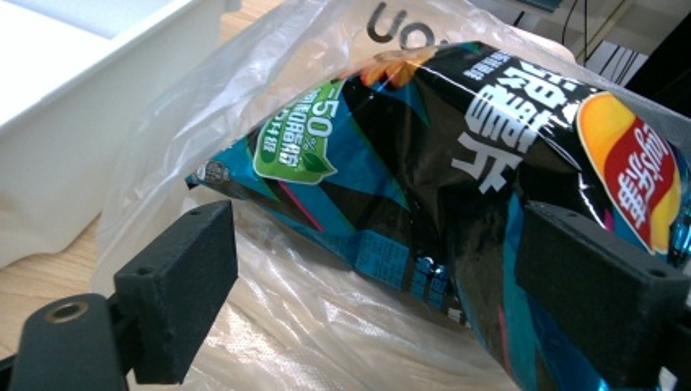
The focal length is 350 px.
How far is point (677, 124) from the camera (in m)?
0.192
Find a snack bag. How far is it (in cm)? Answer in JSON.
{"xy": [400, 165], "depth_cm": 15.3}
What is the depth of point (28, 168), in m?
0.124
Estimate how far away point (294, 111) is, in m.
0.151
